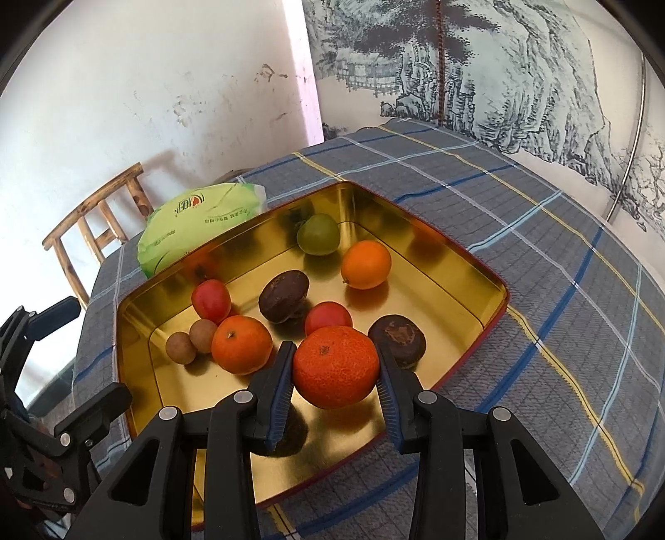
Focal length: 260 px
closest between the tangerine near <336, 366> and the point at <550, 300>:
The tangerine near <336, 366>
